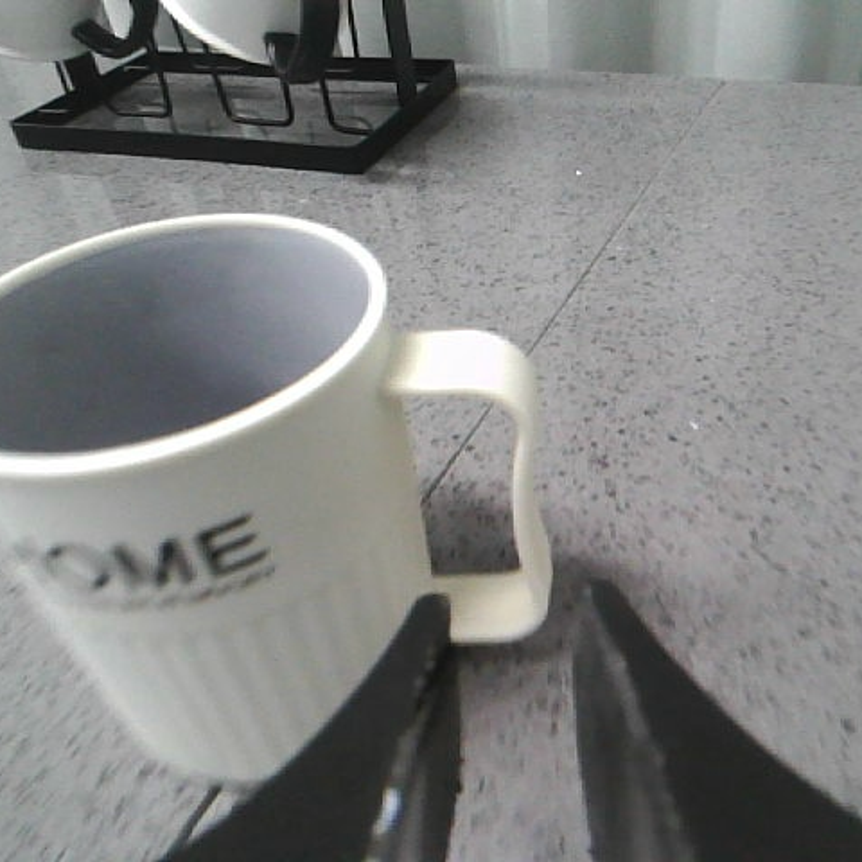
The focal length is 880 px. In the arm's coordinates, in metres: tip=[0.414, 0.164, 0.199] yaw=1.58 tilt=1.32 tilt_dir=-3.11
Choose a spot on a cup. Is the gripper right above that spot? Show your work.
Cup: at (167, 417)
Where the gripper would land: below the image
Error right in the image ≈ -0.074 m
Error up in the image ≈ 0.076 m
Image right, in the arm's axes = (cos(yaw), sin(yaw)) = (cos(1.58), sin(1.58)) = (-0.009, 1.000)
Image up, in the arm's axes = (-sin(yaw), cos(yaw)) = (-1.000, -0.009)
Move = error right · image right + error up · image up = -0.074 · (-0.009, 1.000) + 0.076 · (-1.000, -0.009) = (-0.075, -0.075) m
Goal = tip + move = (0.414, 0.164) + (-0.075, -0.075) = (0.339, 0.089) m
Distance to move = √((-0.075)² + (-0.075)²) = 0.106 m
Lined up (within 0.02 m)? 0.106 ≥ 0.02, so no
